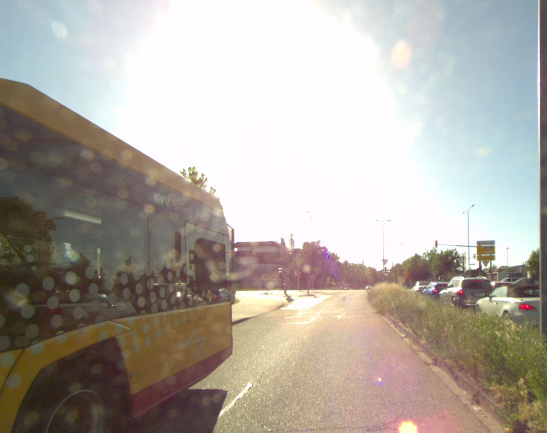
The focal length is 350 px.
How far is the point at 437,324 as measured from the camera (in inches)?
289

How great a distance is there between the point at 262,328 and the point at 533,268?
74.6 metres

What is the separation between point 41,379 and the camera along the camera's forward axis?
2594 millimetres

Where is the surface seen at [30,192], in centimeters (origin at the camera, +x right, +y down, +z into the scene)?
(-159, -12, 281)

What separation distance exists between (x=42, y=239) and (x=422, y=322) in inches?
307

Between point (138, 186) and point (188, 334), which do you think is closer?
point (138, 186)

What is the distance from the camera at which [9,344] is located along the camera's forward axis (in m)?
2.71

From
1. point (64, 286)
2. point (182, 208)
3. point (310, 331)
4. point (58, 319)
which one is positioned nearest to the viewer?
point (58, 319)

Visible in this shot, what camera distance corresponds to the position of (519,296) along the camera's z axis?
8.47 metres

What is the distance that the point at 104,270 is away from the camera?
4.82 metres

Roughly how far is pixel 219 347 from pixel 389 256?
3581 centimetres

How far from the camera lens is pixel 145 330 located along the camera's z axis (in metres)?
3.75

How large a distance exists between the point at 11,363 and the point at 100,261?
96.9 inches

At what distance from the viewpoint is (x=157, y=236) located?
4.66 metres

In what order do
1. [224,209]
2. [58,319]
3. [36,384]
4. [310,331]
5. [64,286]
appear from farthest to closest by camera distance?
[224,209] → [310,331] → [64,286] → [58,319] → [36,384]

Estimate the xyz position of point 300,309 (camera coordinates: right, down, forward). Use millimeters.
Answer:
(1682, 5591, 20563)

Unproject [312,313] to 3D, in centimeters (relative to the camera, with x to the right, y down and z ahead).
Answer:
(210, 507, 1784)

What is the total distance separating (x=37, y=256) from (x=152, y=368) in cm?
1871

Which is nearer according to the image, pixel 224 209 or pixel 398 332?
pixel 398 332

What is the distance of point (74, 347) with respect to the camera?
114 inches

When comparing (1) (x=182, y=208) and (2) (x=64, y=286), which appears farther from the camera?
(2) (x=64, y=286)

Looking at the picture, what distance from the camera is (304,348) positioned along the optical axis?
8452 millimetres

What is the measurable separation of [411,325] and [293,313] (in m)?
10.8
